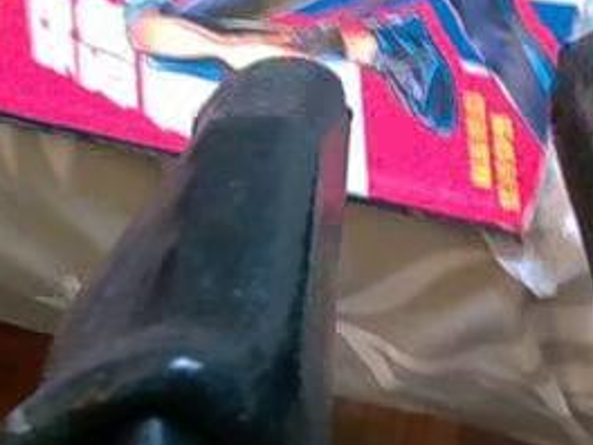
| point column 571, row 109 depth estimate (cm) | 9 |
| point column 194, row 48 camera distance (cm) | 31 |
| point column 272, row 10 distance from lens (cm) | 30 |
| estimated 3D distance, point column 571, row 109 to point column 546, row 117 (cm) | 18 |
